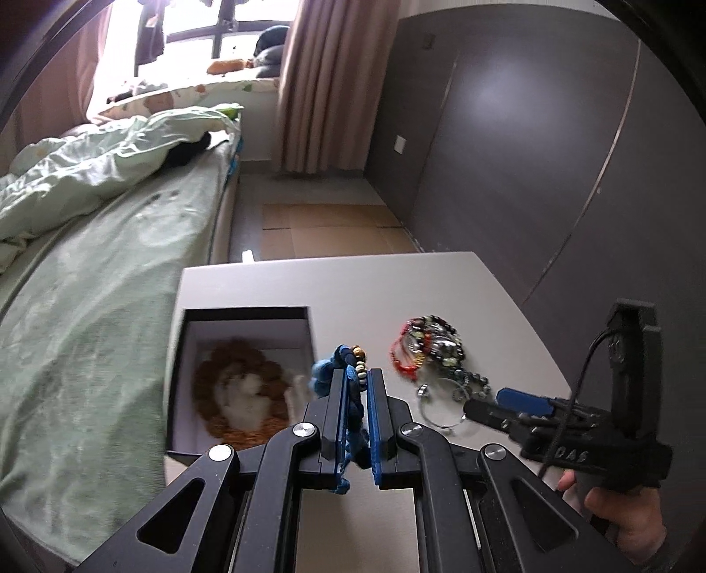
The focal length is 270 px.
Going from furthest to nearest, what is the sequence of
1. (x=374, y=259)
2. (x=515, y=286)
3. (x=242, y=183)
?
(x=242, y=183), (x=515, y=286), (x=374, y=259)

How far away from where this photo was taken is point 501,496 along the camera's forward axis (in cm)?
4.4

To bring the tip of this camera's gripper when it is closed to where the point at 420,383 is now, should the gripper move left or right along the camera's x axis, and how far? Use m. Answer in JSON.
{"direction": "right", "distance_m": 0.062}

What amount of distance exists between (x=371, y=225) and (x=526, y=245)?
777mm

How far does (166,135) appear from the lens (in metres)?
0.465

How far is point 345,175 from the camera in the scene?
1671 mm

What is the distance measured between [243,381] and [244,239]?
3.258 ft

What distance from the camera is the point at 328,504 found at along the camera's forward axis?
0.160 metres

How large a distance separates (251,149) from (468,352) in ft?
5.544

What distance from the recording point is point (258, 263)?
12.44 inches

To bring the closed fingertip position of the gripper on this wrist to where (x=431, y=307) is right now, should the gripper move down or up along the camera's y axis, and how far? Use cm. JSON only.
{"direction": "up", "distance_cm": 3.4}

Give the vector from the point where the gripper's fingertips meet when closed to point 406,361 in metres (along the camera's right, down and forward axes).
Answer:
(0.051, 0.019, 0.131)

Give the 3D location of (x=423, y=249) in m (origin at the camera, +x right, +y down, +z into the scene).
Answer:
(0.306, -0.255, 1.168)

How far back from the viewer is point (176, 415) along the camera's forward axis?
0.140 metres

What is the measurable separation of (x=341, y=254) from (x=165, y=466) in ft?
3.271

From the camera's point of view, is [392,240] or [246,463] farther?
[392,240]

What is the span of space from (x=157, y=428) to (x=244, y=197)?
138.7 cm

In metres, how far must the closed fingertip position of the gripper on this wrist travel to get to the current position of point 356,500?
0.115

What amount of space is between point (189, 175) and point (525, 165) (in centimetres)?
87.8

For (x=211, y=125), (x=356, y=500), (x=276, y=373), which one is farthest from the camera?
(x=211, y=125)

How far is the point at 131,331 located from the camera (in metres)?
0.218

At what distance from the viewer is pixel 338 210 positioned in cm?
132.5

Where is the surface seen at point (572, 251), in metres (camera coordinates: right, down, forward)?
(0.540, -0.136, 0.508)

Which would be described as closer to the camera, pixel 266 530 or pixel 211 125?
pixel 266 530

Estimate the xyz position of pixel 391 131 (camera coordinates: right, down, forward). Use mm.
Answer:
(201, -961, 1262)

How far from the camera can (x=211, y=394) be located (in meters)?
0.190

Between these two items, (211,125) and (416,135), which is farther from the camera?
(416,135)
